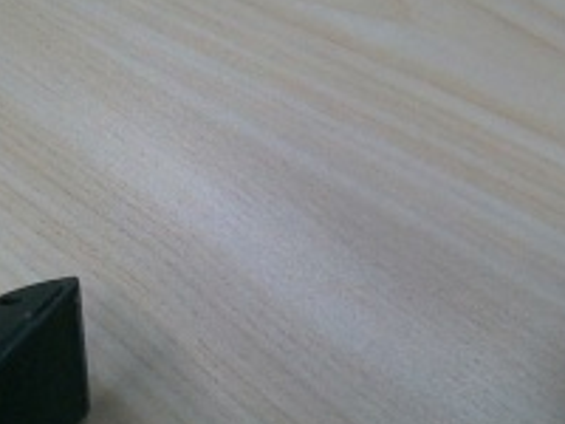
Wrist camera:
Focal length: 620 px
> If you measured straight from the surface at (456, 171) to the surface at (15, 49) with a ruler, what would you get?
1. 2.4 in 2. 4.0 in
2.
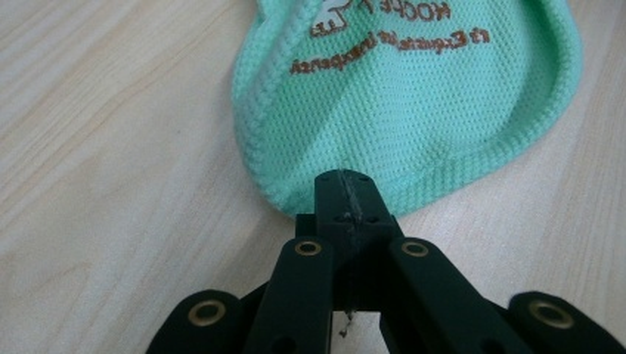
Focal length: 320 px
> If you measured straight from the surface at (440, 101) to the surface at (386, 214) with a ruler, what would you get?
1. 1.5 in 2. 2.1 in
2.
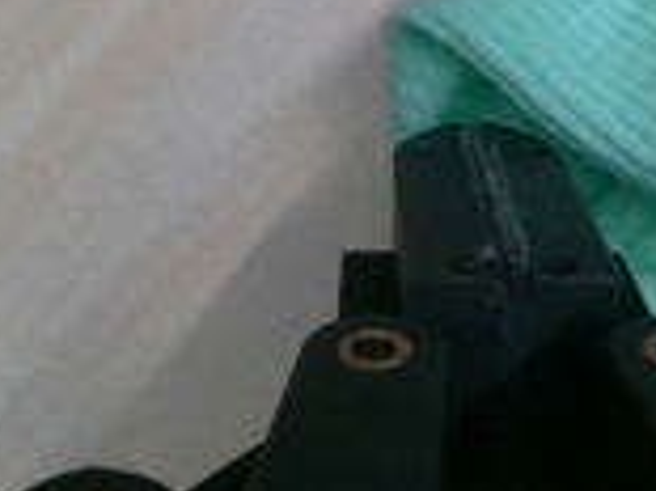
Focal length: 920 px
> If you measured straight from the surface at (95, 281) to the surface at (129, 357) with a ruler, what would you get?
0.4 in.
